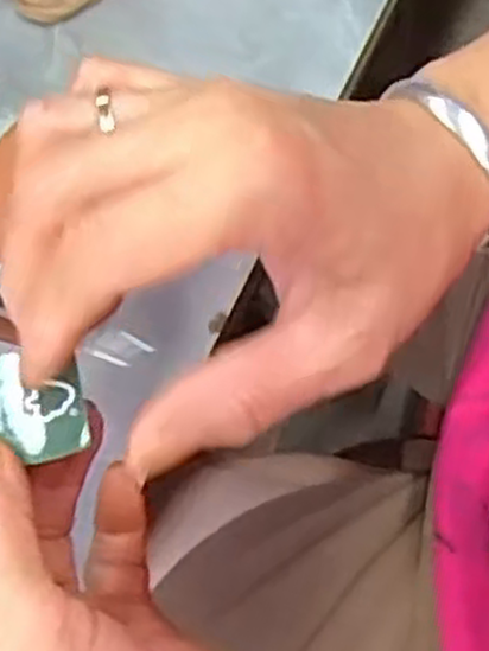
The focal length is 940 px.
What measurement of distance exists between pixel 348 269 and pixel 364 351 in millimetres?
22

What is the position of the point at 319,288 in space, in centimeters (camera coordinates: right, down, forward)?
(2.0, -1.0, 24.2)

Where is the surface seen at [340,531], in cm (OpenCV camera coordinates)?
(5.2, 10.8, 51.7)

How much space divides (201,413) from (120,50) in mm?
241

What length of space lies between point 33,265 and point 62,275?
0.45 inches

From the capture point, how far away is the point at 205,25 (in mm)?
421

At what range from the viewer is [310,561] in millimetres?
510

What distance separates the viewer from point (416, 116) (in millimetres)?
261

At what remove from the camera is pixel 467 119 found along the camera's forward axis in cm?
26.0

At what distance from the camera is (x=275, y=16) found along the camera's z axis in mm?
417

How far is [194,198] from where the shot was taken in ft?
0.719

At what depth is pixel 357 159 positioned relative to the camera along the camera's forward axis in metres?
0.233

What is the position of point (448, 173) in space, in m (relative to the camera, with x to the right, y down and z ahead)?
(0.055, -0.041, 0.249)

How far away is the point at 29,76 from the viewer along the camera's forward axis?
0.427m

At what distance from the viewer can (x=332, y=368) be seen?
24.2cm
